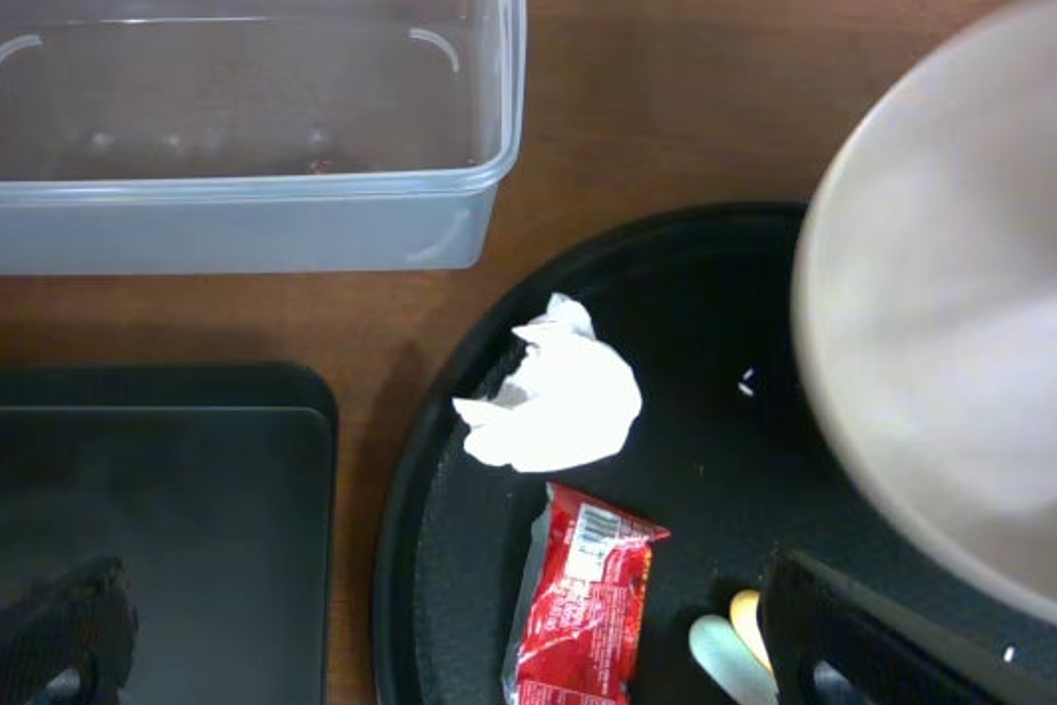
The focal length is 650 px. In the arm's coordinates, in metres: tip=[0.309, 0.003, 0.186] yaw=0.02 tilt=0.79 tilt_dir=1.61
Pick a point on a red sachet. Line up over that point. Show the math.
Red sachet: pixel (580, 604)
Where the gripper would land: (458, 589)
Gap right in the image ≈ 0.050 m
Gap up in the image ≈ -0.005 m
Image right, in the arm's axes = (cos(yaw), sin(yaw)) = (cos(0.02), sin(0.02)) = (1.000, 0.020)
Image up, in the arm's axes = (-sin(yaw), cos(yaw)) = (-0.020, 1.000)
Move = gap right · image right + gap up · image up = 0.050 · (1.000, 0.020) + (-0.005) · (-0.020, 1.000) = (0.050, -0.004) m
New position = tip + move = (0.309, 0.003) + (0.050, -0.004) = (0.359, -0.001) m
Length of the move = √(0.050² + (-0.004)²) = 0.050 m
Lined up already (within 0.02 m)? 0.050 ≥ 0.02, so no
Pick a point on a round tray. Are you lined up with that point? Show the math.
Round tray: pixel (725, 470)
Where the gripper would land: (458, 589)
Gap right in the image ≈ 0.121 m
Gap up in the image ≈ 0.052 m
Image right, in the arm's axes = (cos(yaw), sin(yaw)) = (cos(0.02), sin(0.02)) = (1.000, 0.020)
Image up, in the arm's axes = (-sin(yaw), cos(yaw)) = (-0.020, 1.000)
Move = gap right · image right + gap up · image up = 0.121 · (1.000, 0.020) + 0.052 · (-0.020, 1.000) = (0.120, 0.054) m
New position = tip + move = (0.309, 0.003) + (0.120, 0.054) = (0.429, 0.057) m
Length of the move = √(0.120² + 0.054²) = 0.132 m
Lined up (within 0.02 m)? 0.132 ≥ 0.02, so no
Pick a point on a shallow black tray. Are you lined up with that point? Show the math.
Shallow black tray: pixel (4, 474)
Where the gripper would land: (458, 589)
Gap right in the image ≈ -0.208 m
Gap up in the image ≈ 0.047 m
Image right, in the arm's axes = (cos(yaw), sin(yaw)) = (cos(0.02), sin(0.02)) = (1.000, 0.020)
Image up, in the arm's axes = (-sin(yaw), cos(yaw)) = (-0.020, 1.000)
Move = gap right · image right + gap up · image up = -0.208 · (1.000, 0.020) + 0.047 · (-0.020, 1.000) = (-0.209, 0.043) m
New position = tip + move = (0.309, 0.003) + (-0.209, 0.043) = (0.100, 0.046) m
Length of the move = √((-0.209)² + 0.043²) = 0.213 m
Lined up (within 0.02 m)? 0.213 ≥ 0.02, so no
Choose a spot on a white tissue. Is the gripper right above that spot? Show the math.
White tissue: pixel (554, 425)
Where the gripper would land: (458, 589)
Gap right in the image ≈ 0.038 m
Gap up in the image ≈ 0.062 m
Image right, in the arm's axes = (cos(yaw), sin(yaw)) = (cos(0.02), sin(0.02)) = (1.000, 0.020)
Image up, in the arm's axes = (-sin(yaw), cos(yaw)) = (-0.020, 1.000)
Move = gap right · image right + gap up · image up = 0.038 · (1.000, 0.020) + 0.062 · (-0.020, 1.000) = (0.037, 0.063) m
New position = tip + move = (0.309, 0.003) + (0.037, 0.063) = (0.346, 0.066) m
Length of the move = √(0.037² + 0.063²) = 0.073 m
Lined up (within 0.02 m)? 0.073 ≥ 0.02, so no
